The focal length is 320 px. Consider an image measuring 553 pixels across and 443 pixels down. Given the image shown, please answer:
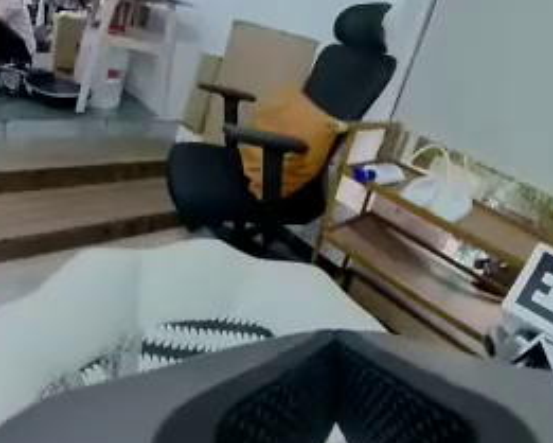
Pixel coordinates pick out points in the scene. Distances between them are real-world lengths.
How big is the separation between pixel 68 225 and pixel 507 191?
1.969m

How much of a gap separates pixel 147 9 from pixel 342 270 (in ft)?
8.239

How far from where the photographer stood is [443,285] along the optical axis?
0.840 metres

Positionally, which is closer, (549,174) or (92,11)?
(549,174)

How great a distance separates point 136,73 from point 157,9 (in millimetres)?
594

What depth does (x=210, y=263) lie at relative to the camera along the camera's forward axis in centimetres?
76.1

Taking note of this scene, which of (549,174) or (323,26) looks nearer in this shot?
(549,174)

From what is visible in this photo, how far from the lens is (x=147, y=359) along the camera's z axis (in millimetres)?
646

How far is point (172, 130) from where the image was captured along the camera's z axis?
6.513 ft

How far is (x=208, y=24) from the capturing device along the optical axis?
1.787 metres

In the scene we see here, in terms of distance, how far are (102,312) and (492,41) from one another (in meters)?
1.500

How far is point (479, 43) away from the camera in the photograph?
959mm

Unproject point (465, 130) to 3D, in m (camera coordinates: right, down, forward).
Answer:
(0.746, -0.355, 1.091)

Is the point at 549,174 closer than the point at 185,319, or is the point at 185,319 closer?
the point at 185,319

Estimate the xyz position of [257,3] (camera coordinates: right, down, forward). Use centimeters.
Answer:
(-14.1, -114.8, 147.7)

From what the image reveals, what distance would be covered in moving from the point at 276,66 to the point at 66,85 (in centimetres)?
131.0

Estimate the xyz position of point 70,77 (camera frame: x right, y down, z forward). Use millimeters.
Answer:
(-1680, -1074, 2246)

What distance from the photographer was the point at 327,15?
1.209 metres

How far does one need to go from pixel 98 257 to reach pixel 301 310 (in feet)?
1.534

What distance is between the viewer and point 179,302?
2.333ft

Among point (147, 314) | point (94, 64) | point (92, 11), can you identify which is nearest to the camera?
point (147, 314)

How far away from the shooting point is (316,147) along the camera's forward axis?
93.7 centimetres

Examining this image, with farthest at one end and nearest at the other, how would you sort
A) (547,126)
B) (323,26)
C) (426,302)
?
(323,26) > (547,126) > (426,302)
